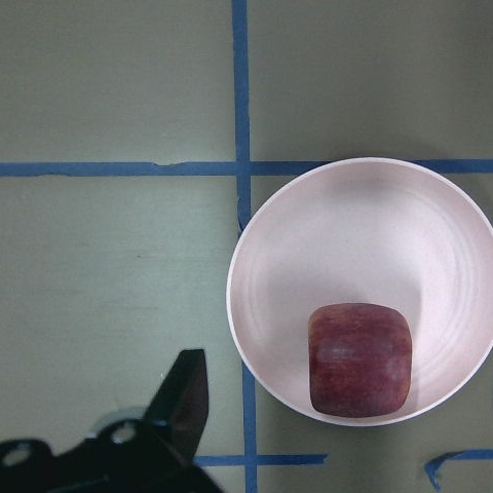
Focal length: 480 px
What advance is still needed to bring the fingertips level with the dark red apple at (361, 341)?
12.9 centimeters
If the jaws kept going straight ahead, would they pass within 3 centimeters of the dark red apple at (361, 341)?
No
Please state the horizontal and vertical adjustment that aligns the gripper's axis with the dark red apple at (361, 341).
1.4 centimeters to the right and 4.8 centimeters down
